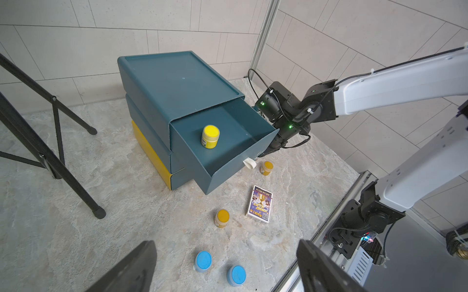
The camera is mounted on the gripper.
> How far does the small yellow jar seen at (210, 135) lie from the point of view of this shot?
11.9in.
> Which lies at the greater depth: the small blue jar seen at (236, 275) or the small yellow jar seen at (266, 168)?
The small yellow jar.
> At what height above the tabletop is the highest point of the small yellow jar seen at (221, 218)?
1.3in.
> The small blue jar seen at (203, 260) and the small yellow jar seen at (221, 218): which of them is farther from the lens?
The small yellow jar.
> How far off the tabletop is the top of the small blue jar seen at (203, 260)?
1.3in.
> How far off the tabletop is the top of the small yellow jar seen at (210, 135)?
7.5in.
